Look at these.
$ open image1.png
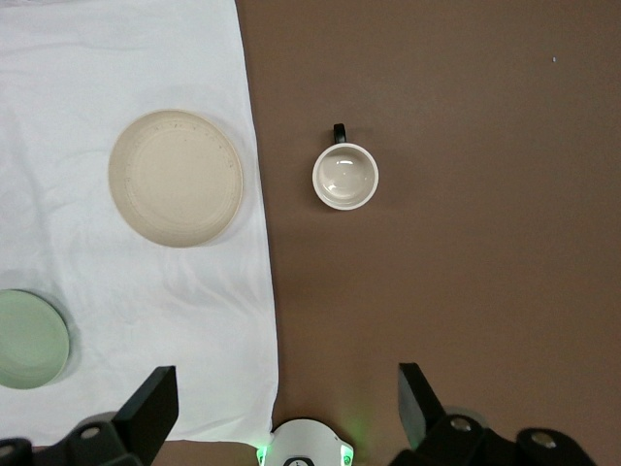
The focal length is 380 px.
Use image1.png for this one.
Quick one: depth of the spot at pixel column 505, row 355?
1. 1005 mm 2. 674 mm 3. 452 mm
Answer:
2
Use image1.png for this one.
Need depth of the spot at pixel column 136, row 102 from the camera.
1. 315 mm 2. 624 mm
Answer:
2
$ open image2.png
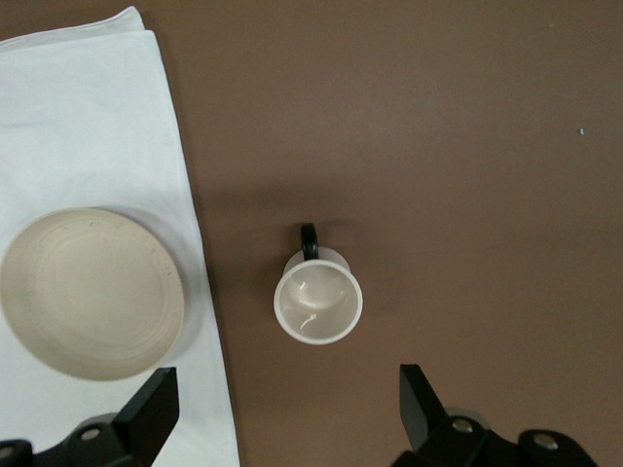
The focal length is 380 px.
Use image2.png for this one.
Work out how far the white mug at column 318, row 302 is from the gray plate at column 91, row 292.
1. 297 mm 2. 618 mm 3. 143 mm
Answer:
1
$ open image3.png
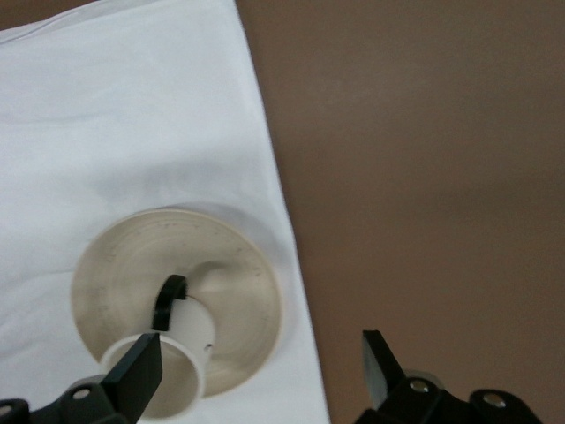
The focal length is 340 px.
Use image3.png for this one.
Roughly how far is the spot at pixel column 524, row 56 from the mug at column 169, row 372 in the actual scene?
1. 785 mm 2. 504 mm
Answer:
2
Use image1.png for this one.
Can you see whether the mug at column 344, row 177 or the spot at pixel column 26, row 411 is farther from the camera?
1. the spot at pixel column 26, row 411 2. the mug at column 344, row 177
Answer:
1
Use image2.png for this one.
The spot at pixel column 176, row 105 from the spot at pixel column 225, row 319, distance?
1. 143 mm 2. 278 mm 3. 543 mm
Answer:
2
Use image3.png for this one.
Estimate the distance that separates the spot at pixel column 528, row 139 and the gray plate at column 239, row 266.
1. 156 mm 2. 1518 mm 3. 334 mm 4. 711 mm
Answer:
3
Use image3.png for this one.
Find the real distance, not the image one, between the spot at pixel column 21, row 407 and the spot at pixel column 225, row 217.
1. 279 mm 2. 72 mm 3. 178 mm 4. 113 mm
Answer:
1
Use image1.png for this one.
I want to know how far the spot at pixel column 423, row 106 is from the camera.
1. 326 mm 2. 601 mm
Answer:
2
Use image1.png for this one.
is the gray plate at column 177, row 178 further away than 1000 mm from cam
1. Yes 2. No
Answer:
2
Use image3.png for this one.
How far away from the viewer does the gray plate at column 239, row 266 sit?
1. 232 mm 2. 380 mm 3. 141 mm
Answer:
2
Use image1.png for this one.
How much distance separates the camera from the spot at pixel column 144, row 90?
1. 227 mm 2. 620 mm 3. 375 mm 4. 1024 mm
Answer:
2
